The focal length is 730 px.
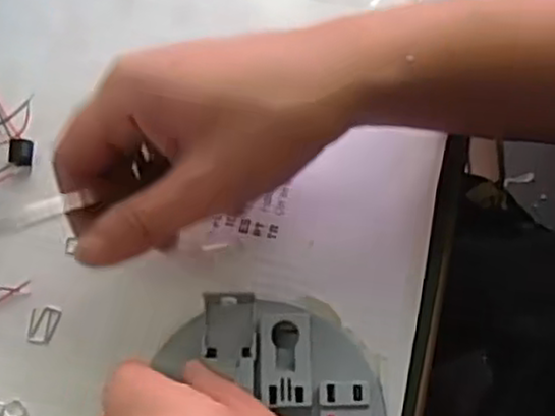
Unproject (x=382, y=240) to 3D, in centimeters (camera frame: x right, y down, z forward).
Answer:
(4.9, 1.5, 34.6)

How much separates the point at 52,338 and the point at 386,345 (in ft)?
0.495

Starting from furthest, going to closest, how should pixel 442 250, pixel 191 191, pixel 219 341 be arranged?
pixel 442 250
pixel 219 341
pixel 191 191

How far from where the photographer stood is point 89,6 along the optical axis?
394mm

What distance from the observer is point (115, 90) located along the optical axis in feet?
0.898

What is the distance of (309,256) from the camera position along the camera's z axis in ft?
1.141

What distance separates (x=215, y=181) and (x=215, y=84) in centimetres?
3.5

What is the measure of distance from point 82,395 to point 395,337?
0.465 ft

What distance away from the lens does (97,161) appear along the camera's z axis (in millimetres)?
290

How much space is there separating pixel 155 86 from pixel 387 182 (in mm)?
130

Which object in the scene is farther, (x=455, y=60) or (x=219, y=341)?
(x=219, y=341)

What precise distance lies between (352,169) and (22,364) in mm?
175

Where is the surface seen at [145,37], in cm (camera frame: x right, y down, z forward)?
(-7.0, -9.0, 38.7)

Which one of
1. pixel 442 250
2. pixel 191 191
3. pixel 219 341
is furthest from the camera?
pixel 442 250

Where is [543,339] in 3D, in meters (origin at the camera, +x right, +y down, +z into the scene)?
(0.151, 0.075, 0.415)

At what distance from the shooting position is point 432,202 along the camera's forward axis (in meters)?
0.345

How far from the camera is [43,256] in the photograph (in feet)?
1.129

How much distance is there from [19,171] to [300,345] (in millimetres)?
160

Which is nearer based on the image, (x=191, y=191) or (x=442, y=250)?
(x=191, y=191)

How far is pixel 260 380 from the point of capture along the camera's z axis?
30.5 centimetres

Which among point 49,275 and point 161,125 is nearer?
point 161,125

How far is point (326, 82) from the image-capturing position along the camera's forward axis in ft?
0.875

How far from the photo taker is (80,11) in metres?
0.393
